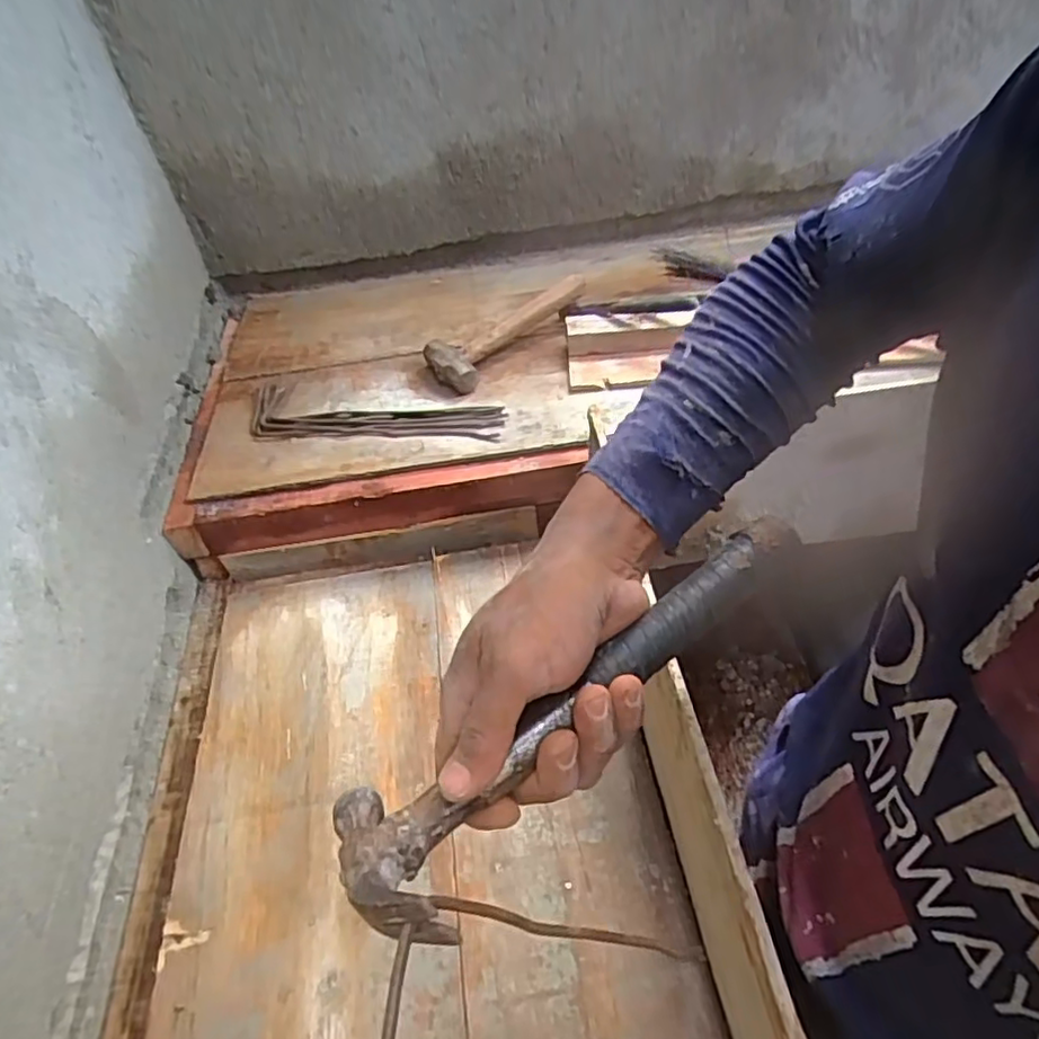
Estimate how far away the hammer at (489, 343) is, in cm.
94.4
